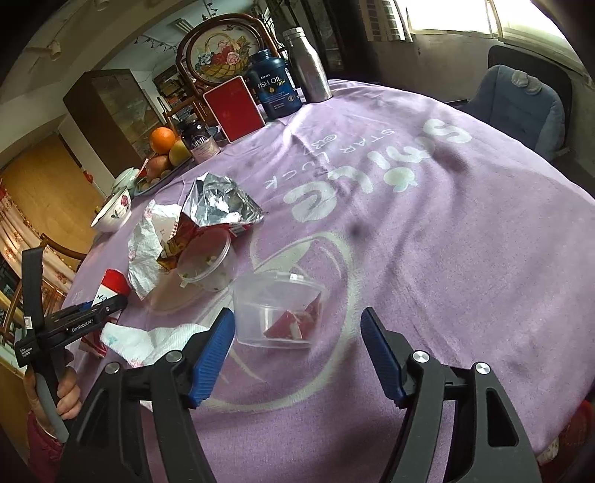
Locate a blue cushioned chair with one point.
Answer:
(521, 107)

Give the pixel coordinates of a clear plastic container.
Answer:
(279, 308)

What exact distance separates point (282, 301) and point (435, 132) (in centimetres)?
26.4

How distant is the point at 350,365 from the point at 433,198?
0.146 metres

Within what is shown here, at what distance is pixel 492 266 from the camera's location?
0.108 m

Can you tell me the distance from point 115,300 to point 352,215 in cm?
28.4

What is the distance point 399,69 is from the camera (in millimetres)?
1014

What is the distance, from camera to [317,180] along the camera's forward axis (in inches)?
9.32

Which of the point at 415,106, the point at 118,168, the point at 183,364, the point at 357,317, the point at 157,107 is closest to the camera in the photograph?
the point at 183,364

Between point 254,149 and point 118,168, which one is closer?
point 254,149

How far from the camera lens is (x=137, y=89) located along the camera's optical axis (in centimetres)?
194.7

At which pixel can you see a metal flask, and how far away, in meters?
(306,63), 0.403 meters

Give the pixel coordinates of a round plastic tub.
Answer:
(208,263)

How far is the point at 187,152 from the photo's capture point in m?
0.469

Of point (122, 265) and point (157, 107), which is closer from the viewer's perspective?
point (122, 265)

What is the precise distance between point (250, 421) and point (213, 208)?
0.519 feet

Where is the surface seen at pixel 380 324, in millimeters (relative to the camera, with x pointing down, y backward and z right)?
(32, -93, 36)

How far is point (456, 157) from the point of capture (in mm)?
177

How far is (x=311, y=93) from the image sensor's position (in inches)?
18.29

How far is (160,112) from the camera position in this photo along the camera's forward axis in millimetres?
2885

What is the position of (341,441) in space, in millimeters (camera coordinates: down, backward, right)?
(93, -83, 21)

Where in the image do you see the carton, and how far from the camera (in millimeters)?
(111, 282), 219 millimeters
